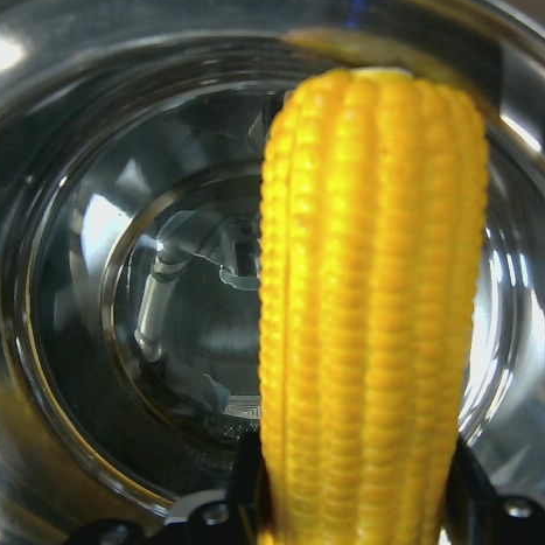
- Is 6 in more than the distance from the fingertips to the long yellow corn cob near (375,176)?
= Yep.
